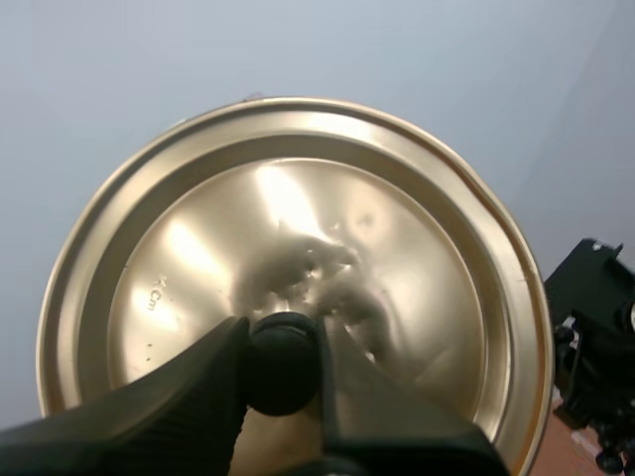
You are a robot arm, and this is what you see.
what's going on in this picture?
a gripper is at the dark knob of a round, gold-toned metal lid, with a plain pale bluish surface behind it and some black equipment off to the right.
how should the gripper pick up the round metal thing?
grip the dark knob in the middle
Is the spot at pixel (x=68, y=366) less than 4 inches out from the lens? Return a boolean.
false
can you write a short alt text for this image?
a gripper reaching the knob of a shiny, dented gold-toned lid.
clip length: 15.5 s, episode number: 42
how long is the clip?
the clip is 15.5 s long.
How far is the lid at pixel (x=298, y=247) from me, looking through this camera? Answer in inches. Roughly is fine.
6
